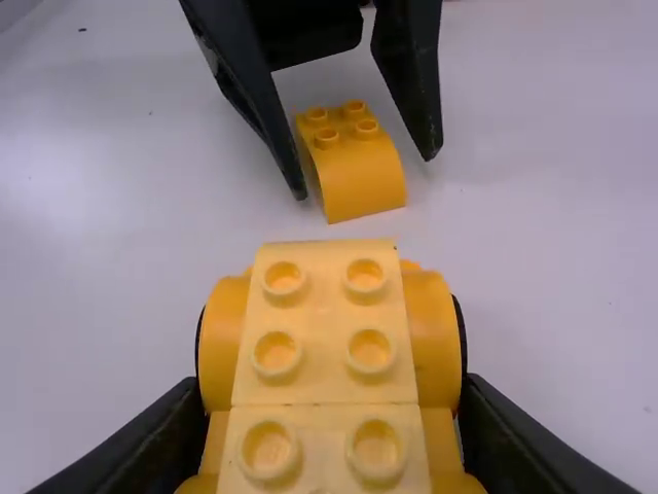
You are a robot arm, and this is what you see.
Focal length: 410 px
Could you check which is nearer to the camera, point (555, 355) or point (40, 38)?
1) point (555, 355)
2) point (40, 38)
1)

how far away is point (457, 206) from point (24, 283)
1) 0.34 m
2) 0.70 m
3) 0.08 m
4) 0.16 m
4)

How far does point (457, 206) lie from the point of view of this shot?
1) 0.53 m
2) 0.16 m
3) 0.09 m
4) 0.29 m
2)

